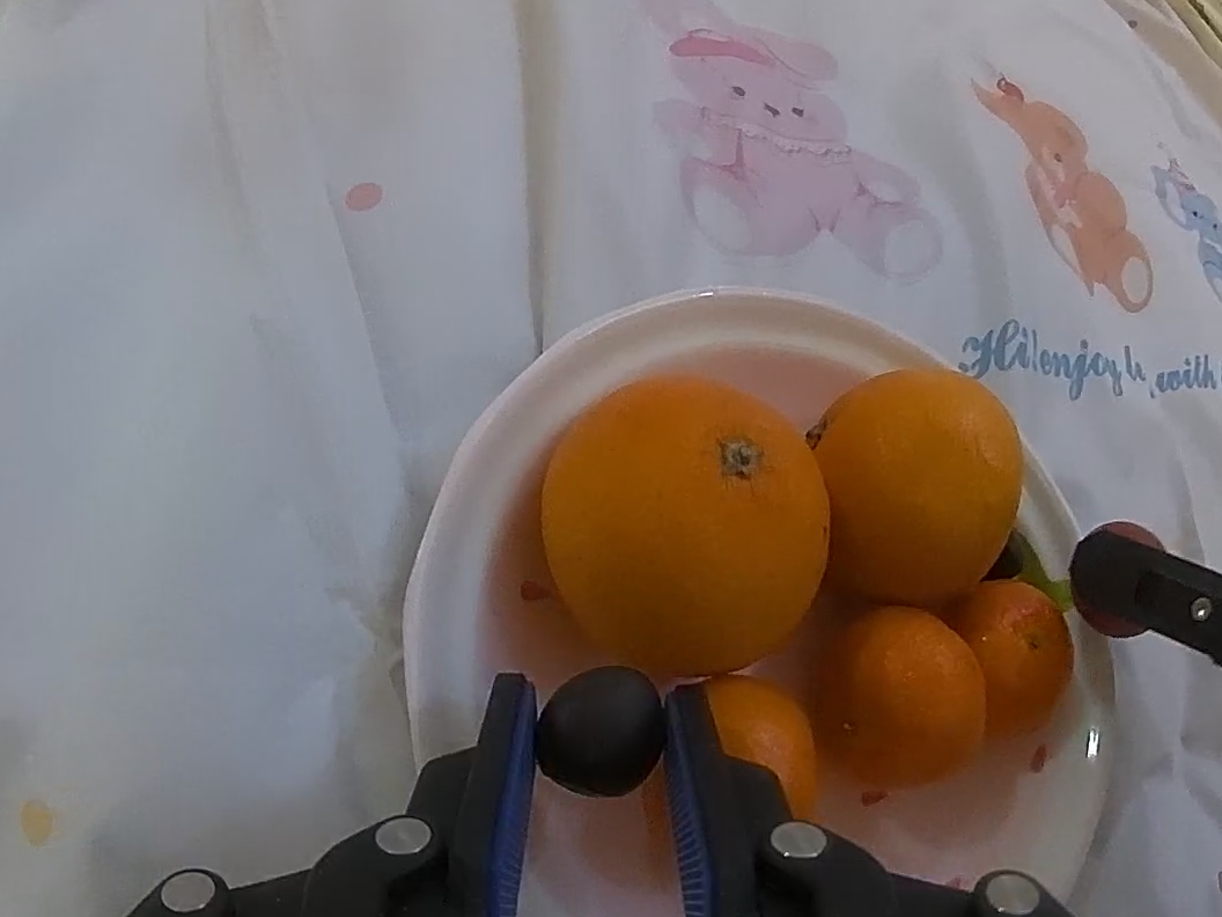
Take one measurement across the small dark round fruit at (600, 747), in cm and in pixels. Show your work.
Real span ≈ 2.2 cm
Edges: (600, 668), (600, 798)
Span in pixels = 798 - 668 = 130 px
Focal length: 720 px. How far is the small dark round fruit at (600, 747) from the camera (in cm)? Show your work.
Distance = focal length * real span / span in pixels = 720 * 2.2 / 130 = 12.2 cm
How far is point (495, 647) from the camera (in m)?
0.146
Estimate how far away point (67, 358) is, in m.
0.133
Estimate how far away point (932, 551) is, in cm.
14.8
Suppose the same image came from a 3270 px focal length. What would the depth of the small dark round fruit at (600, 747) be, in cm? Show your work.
Distance = focal length * real span / span in pixels = 3270 * 2.2 / 130 = 55.3 cm
